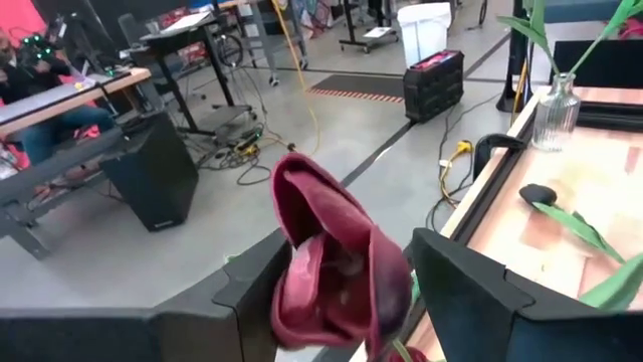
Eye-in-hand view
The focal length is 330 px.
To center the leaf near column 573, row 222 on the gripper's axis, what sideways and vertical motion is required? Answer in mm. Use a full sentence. Aligning the claw with the leaf near column 573, row 222 in the end effector's frame takes 310 mm right and 134 mm down.
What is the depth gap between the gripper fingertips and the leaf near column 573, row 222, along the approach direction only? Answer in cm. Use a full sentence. Projected onto the approach axis, the distance from the fingertips to the leaf near column 573, row 222 comes to 27.9 cm.
